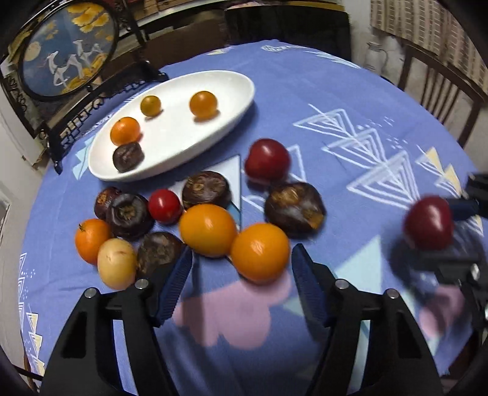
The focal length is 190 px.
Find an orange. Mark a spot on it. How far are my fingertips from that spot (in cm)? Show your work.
Where the fingertips would meet: pixel (241, 249), depth ≈ 13.1 cm
Orange: pixel (259, 251), depth ≈ 9.9 cm
Forward = object depth - fingertip depth = 9.9 - 13.1 = -3.2 cm
Right of the fingertips ≈ 1.0 cm
Down from the fingertips ≈ -0.7 cm
Distance = √(forward² + right² + down²) = √((-3.2)² + 1.0² + (-0.7)²) = 3.4 cm
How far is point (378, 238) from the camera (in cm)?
11.3
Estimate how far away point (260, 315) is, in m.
0.103
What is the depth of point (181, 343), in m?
0.097
